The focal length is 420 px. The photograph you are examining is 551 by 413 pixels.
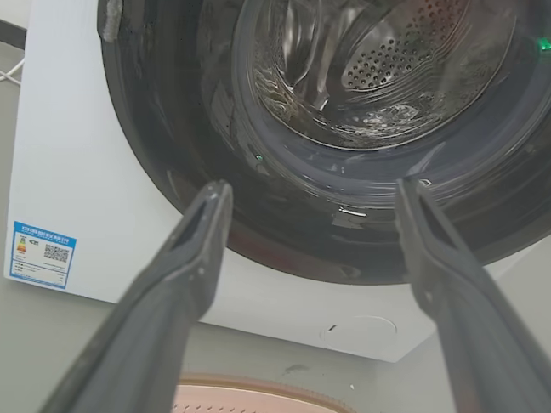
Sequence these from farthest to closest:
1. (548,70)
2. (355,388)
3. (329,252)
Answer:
(355,388), (329,252), (548,70)

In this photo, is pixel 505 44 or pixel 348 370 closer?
pixel 505 44

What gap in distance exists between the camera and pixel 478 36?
0.39m

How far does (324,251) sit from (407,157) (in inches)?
5.87

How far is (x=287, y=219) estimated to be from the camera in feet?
1.58

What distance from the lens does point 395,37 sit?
1.330ft

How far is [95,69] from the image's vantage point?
379 mm

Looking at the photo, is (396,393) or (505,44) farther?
(396,393)

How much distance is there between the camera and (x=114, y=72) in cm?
35.7

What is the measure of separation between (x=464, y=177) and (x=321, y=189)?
0.16 metres

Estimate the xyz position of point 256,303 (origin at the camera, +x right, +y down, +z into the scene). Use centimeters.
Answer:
(-2.6, 13.9, 62.4)

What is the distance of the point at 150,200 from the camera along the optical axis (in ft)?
1.61

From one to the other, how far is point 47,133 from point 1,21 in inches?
30.40

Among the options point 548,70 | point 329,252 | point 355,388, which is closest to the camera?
point 548,70

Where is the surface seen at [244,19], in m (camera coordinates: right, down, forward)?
(-0.028, -0.163, 0.358)

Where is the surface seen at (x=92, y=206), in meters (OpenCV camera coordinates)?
(-0.208, 0.000, 0.502)

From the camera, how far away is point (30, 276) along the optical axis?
1.948 ft

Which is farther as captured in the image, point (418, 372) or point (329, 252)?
point (418, 372)

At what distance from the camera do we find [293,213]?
1.570ft

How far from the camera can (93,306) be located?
0.65 meters

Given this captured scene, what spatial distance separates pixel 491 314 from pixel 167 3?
33.9 centimetres

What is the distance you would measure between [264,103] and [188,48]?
108mm

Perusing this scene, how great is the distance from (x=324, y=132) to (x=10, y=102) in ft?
2.36
